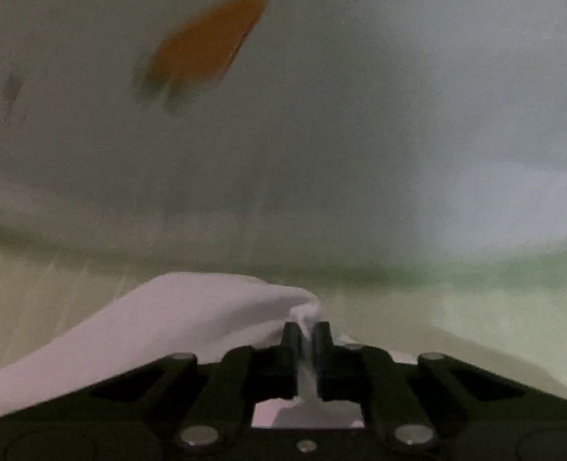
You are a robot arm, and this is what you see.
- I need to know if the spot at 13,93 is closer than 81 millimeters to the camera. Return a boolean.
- false
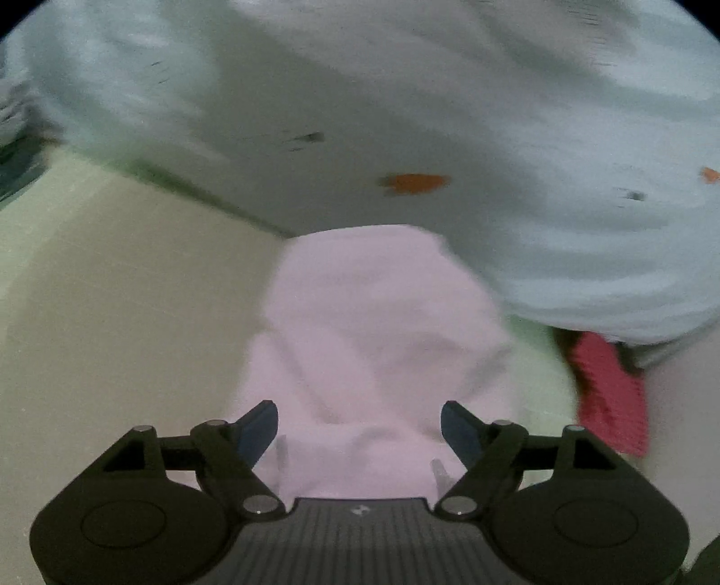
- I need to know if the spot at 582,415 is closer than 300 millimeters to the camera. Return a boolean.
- false
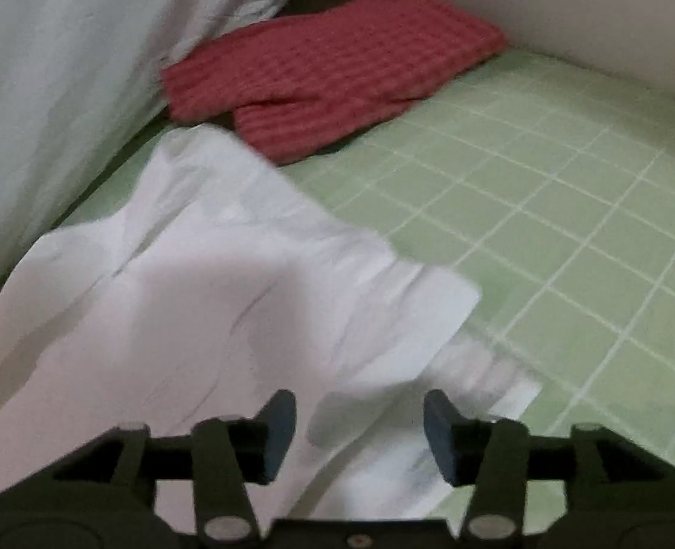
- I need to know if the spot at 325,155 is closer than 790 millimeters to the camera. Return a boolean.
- true
